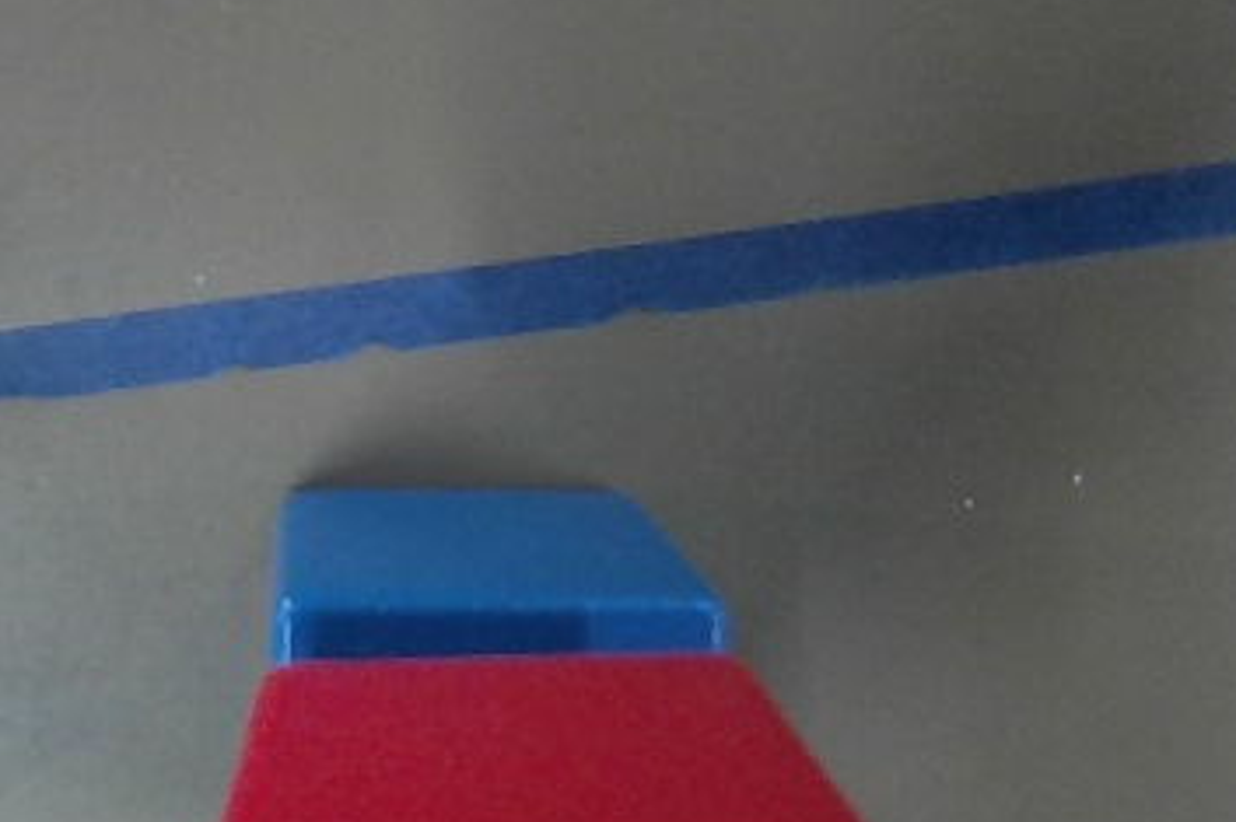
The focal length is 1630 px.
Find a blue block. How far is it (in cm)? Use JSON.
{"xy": [393, 575], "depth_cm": 18.3}
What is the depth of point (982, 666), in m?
0.230
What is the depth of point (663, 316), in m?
0.218
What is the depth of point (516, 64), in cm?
21.1
